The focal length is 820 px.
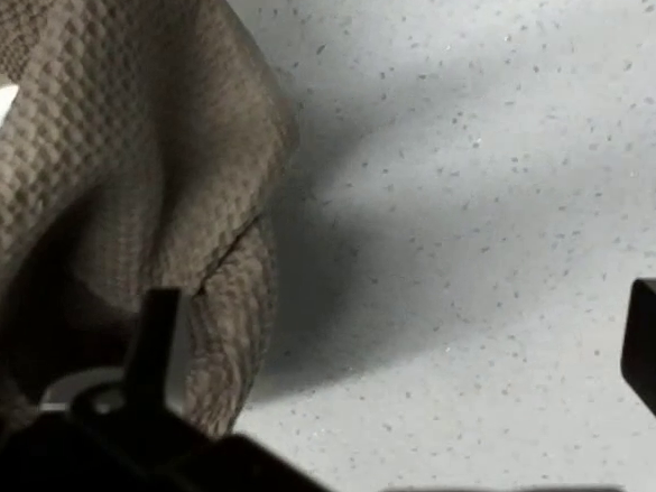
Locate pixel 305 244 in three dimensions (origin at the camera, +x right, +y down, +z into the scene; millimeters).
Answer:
(-11, -1, 380)

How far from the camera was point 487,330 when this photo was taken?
1.286ft

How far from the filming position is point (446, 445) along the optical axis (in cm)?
41.3

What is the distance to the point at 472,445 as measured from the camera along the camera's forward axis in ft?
1.35

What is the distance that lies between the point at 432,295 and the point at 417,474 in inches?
3.81

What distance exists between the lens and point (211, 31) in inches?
10.81

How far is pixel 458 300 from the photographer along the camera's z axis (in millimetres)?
387

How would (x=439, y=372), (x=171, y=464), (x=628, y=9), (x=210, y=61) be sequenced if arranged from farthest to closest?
(x=439, y=372) > (x=628, y=9) > (x=210, y=61) > (x=171, y=464)

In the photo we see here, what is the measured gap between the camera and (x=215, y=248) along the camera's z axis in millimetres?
291

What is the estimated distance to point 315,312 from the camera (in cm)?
39.1

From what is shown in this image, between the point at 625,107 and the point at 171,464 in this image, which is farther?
the point at 625,107

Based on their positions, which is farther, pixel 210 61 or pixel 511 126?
pixel 511 126

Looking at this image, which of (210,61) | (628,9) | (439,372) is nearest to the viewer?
(210,61)

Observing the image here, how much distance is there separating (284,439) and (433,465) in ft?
0.25

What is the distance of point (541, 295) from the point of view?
38.6 centimetres

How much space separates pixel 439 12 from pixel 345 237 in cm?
10.6

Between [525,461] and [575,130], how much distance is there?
0.16 m

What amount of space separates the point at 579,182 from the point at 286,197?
128 millimetres

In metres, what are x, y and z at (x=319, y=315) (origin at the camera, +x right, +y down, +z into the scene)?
(-0.005, 0.033, 0.391)

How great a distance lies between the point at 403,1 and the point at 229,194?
0.12 meters

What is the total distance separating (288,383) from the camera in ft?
1.32

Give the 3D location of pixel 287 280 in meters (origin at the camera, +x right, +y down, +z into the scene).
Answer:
(-0.020, 0.016, 0.386)
